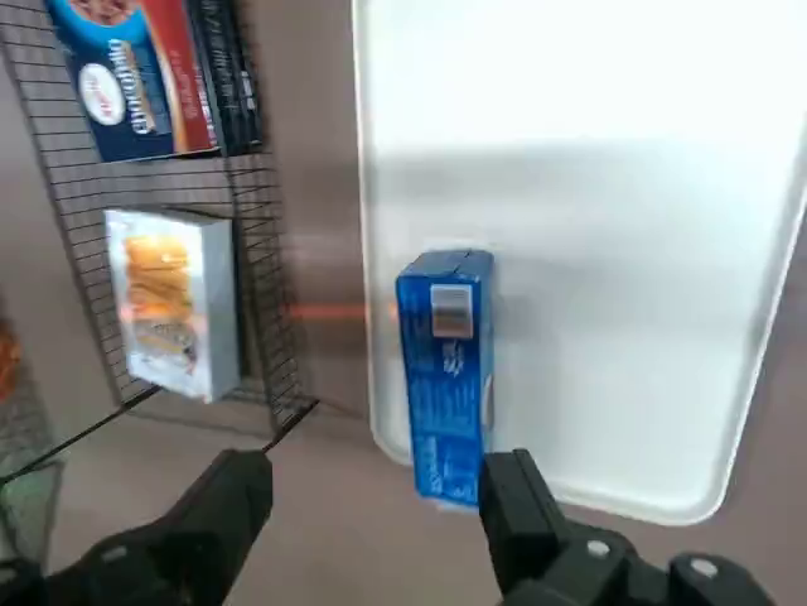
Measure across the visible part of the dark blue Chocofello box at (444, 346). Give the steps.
Actual size ≈ 18.3 cm
Edges: (443, 500), (445, 250)
Size in pixels = √((445 - 443)² + (500 - 250)²) = 250 px
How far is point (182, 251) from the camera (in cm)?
38.1
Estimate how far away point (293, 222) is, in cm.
39.4
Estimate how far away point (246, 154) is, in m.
0.388
